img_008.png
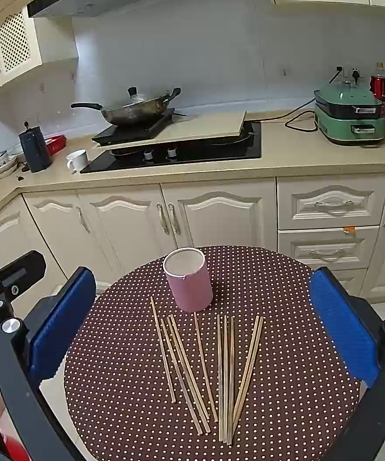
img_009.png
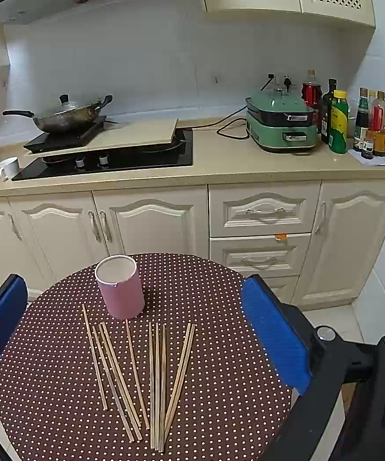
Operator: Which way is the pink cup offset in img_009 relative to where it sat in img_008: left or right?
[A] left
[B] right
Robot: [A]
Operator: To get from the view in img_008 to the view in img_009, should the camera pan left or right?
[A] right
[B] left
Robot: [A]
